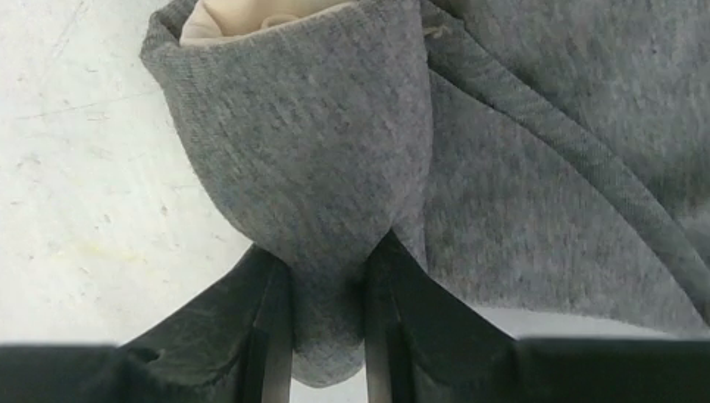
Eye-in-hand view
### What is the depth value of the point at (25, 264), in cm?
19.1

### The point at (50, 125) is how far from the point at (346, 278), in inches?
3.5

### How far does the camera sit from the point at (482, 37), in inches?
4.8

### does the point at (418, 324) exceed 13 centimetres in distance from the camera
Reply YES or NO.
NO

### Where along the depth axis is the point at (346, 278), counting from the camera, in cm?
12.3

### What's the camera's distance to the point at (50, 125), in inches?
6.2

